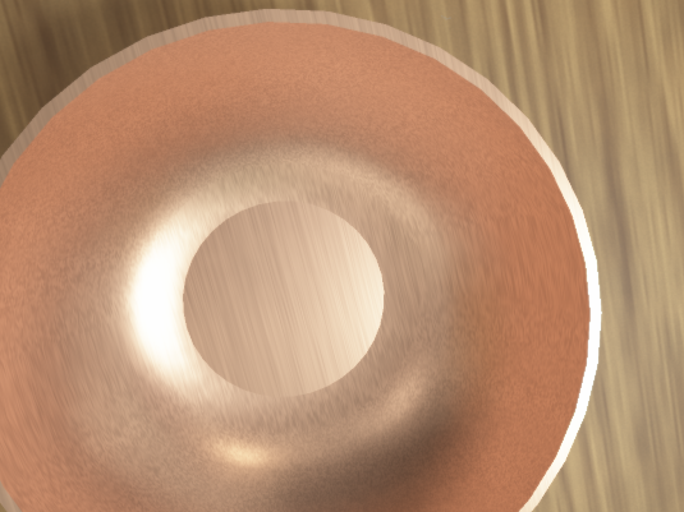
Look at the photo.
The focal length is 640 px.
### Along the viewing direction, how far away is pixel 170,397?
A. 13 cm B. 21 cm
B

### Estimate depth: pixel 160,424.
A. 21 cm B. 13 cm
A

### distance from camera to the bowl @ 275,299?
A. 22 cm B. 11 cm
A

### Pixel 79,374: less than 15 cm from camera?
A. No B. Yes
A

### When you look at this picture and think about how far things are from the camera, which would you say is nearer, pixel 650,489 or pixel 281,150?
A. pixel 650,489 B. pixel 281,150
B

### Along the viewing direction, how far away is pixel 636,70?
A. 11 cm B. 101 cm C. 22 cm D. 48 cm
C

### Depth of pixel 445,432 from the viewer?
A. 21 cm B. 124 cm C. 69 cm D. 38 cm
A

